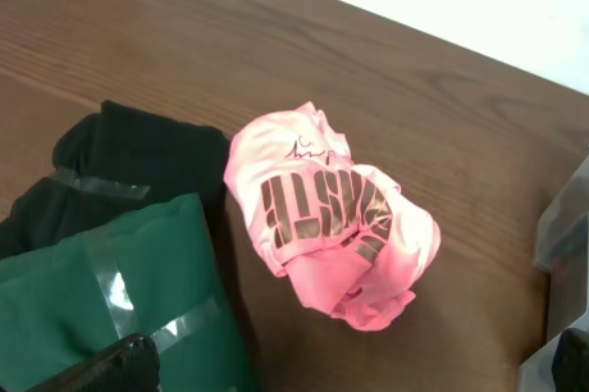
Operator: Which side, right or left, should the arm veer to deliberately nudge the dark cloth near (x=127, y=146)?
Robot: left
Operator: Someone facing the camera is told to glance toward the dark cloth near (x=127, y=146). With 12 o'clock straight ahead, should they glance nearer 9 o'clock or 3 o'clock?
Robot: 3 o'clock
